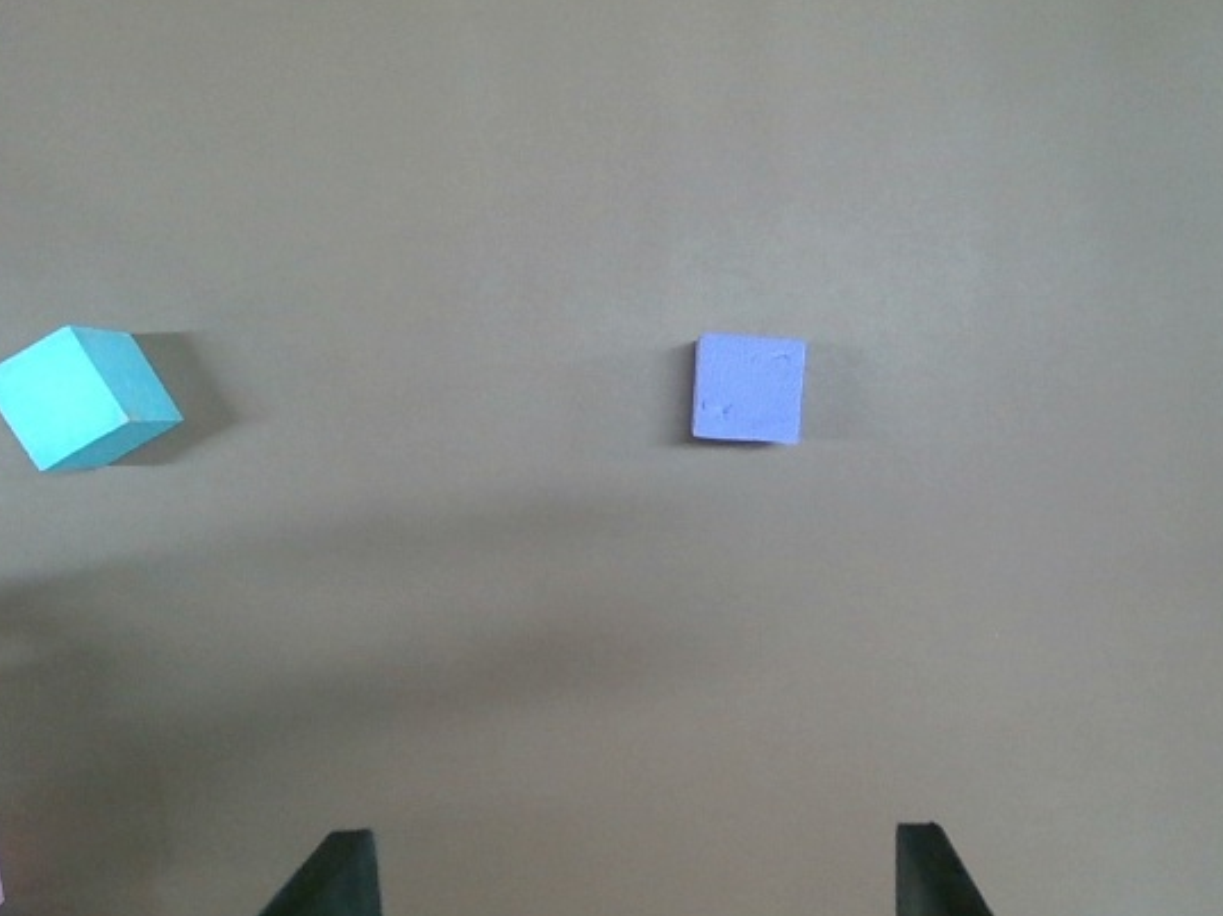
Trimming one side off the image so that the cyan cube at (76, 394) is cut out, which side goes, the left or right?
Left.

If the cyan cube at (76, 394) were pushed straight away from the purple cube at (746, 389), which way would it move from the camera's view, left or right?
Left.

